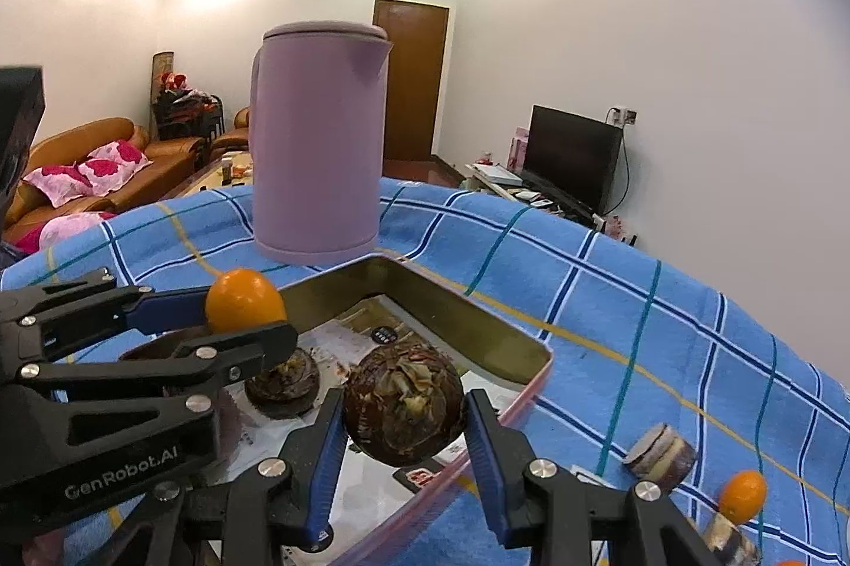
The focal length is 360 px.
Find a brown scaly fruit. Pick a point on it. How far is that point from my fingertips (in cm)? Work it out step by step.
Where the fingertips would meet: at (406, 405), depth: about 12.9 cm
Brown scaly fruit: at (403, 411), depth: about 9.9 cm
Forward = object depth - fingertip depth = 9.9 - 12.9 = -3.0 cm
Right of the fingertips: about -0.1 cm
Down from the fingertips: about -0.7 cm
Distance = sqrt(forward^2 + right^2 + down^2) = sqrt((-3.0)^2 + (-0.1)^2 + (-0.7)^2) = 3.1 cm
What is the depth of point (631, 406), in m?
0.213
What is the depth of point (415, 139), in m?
4.062
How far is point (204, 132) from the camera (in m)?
3.022
